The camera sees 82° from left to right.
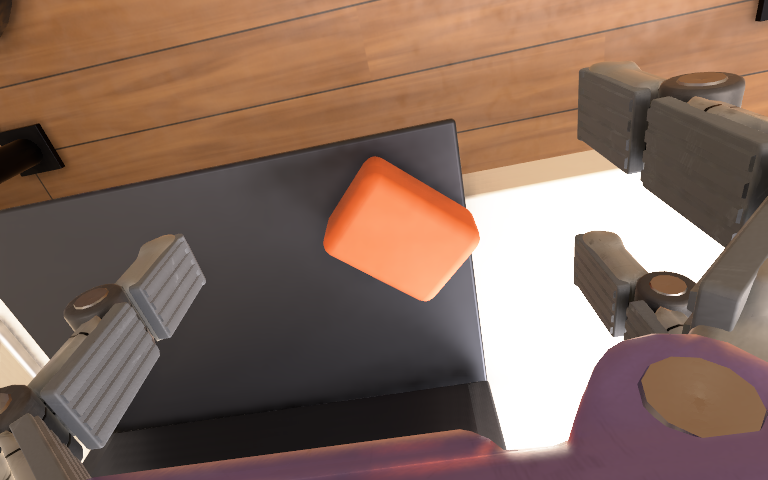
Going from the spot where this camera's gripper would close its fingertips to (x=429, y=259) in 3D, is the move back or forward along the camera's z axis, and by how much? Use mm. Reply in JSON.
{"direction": "forward", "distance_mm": 48}

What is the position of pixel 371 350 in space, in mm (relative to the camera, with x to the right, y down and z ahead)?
(-7, 66, 264)

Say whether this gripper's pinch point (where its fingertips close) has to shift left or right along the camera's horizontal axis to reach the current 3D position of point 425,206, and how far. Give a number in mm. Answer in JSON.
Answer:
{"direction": "right", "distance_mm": 20}

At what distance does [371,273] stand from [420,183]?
46mm

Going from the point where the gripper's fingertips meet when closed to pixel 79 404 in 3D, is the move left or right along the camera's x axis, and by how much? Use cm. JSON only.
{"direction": "left", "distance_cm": 6.4}

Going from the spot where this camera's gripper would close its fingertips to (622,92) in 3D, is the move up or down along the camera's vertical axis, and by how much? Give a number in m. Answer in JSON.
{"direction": "up", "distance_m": 0.029}

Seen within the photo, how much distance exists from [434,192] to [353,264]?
0.05 metres

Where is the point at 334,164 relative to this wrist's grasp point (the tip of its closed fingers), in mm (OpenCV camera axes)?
(-21, -30, 57)

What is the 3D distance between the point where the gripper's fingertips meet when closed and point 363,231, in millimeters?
42

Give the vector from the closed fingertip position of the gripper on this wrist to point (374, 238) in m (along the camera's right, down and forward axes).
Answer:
(-0.002, 0.005, 0.043)

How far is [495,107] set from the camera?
924 millimetres

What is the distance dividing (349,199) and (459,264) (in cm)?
5.7

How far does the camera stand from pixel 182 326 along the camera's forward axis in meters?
0.25

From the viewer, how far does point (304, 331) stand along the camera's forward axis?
0.840 feet

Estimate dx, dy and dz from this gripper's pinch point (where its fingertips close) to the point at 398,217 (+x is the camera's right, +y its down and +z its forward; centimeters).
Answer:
(0.8, -0.4, 3.8)

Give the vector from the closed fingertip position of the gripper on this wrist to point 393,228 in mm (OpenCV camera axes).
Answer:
(6, 0, 40)

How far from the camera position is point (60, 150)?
970 millimetres

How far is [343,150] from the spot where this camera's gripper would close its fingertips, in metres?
0.07

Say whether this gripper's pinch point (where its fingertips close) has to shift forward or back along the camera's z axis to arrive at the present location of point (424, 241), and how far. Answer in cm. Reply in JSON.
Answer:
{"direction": "forward", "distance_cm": 4.4}

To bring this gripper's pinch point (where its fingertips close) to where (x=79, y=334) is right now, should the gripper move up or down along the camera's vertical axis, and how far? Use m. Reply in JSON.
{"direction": "down", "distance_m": 0.028}
